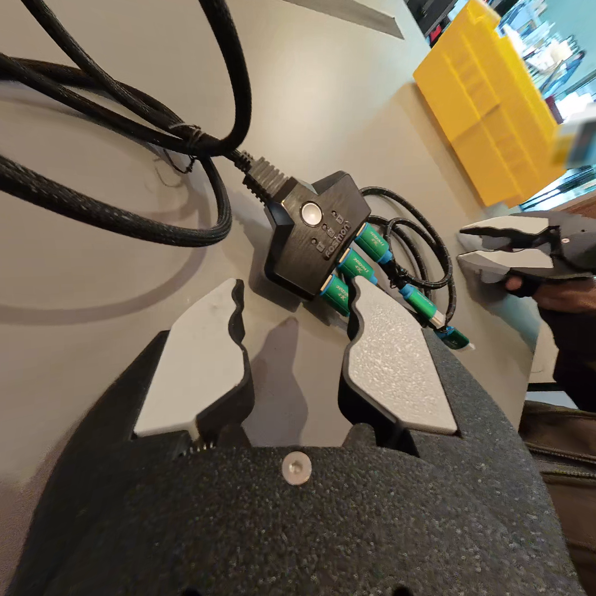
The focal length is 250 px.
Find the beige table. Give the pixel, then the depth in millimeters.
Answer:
(322, 97), 273 millimeters

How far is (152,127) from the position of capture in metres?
0.16

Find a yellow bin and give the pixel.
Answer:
(490, 106)

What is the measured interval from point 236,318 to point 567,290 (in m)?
0.41

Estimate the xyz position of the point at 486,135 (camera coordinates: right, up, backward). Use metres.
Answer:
(0.301, 0.259, -0.399)

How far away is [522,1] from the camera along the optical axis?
3.94 meters

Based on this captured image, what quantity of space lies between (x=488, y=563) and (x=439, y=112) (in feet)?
1.87

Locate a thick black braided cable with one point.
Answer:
(129,113)

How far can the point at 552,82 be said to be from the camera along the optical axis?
402.2cm

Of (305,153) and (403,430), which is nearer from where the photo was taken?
(403,430)

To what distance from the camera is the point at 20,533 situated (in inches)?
3.52

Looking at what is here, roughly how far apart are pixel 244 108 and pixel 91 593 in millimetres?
141

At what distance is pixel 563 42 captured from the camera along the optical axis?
3.87m

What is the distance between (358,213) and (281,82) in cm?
17.0

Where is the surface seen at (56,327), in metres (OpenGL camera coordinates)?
(-0.106, -0.013, -0.110)

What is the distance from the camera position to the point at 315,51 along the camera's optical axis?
292 millimetres

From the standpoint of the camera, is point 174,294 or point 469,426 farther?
point 174,294

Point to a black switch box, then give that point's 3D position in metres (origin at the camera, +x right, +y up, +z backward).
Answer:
(317, 235), at (0.013, 0.041, -0.164)

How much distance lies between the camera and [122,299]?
12.6 centimetres

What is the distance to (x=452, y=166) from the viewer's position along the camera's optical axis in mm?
419

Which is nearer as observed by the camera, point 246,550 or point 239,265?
point 246,550
